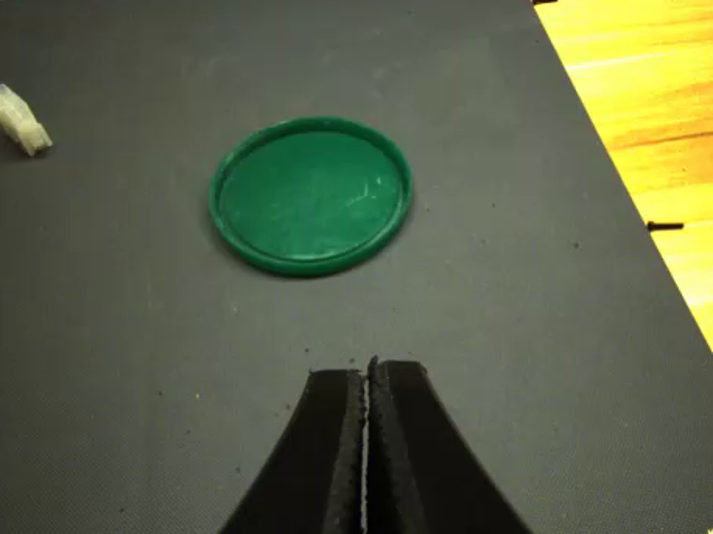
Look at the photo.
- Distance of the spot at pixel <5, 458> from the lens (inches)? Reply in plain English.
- The distance between the lens and the spot at pixel <5, 458> is 12 in.
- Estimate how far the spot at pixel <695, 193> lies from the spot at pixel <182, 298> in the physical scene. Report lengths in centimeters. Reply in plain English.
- The spot at pixel <182, 298> and the spot at pixel <695, 193> are 19 cm apart.
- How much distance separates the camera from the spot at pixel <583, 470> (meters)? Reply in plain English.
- The estimated depth of the spot at pixel <583, 470> from the camera is 0.28 m.
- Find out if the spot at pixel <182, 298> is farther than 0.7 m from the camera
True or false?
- false
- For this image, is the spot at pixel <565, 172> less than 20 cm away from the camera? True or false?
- false
